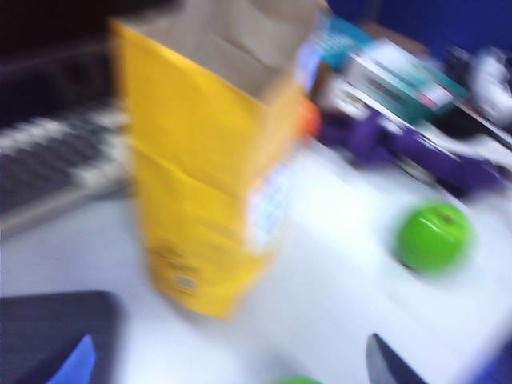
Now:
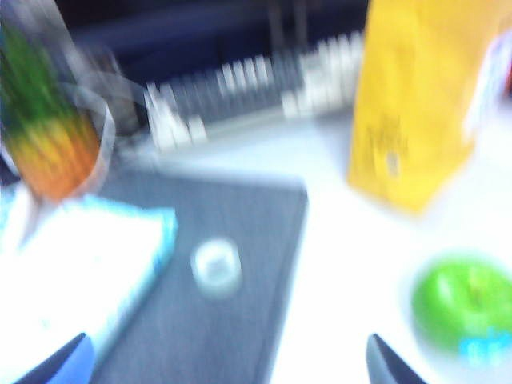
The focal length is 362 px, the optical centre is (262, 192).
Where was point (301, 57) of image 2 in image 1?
[95, 115]
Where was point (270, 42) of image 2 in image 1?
[51, 98]
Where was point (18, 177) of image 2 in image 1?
out of view
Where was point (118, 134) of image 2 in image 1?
out of view
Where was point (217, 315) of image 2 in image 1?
out of view
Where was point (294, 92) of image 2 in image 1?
[90, 166]
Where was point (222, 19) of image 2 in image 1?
out of view
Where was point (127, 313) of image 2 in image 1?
out of view
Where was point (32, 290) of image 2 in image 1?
out of view
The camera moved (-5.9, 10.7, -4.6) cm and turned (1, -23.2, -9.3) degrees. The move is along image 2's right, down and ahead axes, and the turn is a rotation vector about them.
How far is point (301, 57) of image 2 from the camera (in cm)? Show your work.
In image 1: (95, 115)
Lens distortion: small
Corrected for the turn = (95, 115) rotated by (-1, 23.2, 9.3) degrees = (264, 116)
Shift in y = 116 - 57 = 59 px
Pixels from centre = 116 - 192 = -76 px
Depth = (focal length * move down - pixels from centre * move ahead) / shift = (362 * 10.7 - (-76) * (-4.6)) / 59 = (3873.4 - 349.6) / 59 = 3523.8 / 59 = 59.7 cm
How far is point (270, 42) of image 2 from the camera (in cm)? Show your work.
In image 1: (51, 98)
Lens distortion: small
Corrected for the turn = (51, 98) rotated by (-1, 23.2, 9.3) degrees = (232, 98)
Shift in y = 98 - 42 = 56 px
Pixels from centre = 98 - 192 = -94 px
Depth = (focal length * move down - pixels from centre * move ahead) / shift = (362 * 10.7 - (-94) * (-4.6)) / 56 = (3873.4 - 432.4) / 56 = 3441 / 56 = 61.4 cm
